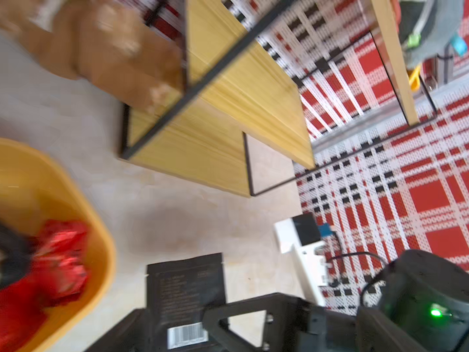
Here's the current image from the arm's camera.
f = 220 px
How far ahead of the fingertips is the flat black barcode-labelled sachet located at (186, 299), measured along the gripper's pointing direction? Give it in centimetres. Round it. 9 cm.
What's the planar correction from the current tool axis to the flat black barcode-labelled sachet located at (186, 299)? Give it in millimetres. 64 mm left / 94 mm down.
